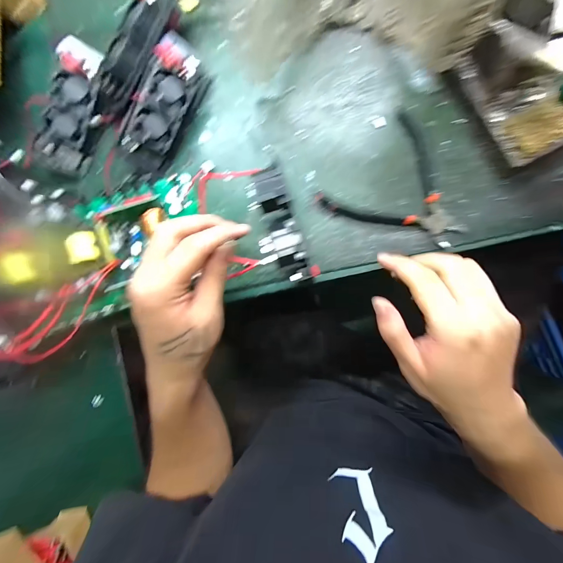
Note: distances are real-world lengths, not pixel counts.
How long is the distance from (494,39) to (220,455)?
0.485 metres

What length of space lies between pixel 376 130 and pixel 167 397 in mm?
337

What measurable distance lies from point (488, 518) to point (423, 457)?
0.065 m

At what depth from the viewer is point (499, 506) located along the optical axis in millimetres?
220

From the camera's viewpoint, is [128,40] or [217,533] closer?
[217,533]

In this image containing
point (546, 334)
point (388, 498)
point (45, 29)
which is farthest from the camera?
point (546, 334)

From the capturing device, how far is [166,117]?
11.22 inches

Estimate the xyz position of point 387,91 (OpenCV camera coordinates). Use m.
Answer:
(0.117, -0.209, 0.282)

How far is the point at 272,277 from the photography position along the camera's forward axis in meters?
0.297

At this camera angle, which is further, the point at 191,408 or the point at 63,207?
the point at 63,207

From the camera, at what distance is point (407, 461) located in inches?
10.60

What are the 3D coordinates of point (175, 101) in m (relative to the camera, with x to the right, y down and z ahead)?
(-0.116, -0.197, 0.280)

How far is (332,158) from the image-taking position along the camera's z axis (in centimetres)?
28.8

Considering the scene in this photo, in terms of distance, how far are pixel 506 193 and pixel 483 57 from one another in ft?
0.414

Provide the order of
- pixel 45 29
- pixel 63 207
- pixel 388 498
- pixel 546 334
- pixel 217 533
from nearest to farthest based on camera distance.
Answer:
1. pixel 217 533
2. pixel 388 498
3. pixel 63 207
4. pixel 45 29
5. pixel 546 334

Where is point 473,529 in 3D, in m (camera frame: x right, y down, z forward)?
(0.153, 0.198, 0.204)

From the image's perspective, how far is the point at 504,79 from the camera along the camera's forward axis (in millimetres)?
236

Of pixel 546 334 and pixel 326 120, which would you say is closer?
pixel 326 120

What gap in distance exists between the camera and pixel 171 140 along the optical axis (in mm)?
291

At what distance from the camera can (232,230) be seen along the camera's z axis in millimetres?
207

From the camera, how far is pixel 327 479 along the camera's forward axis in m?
0.245
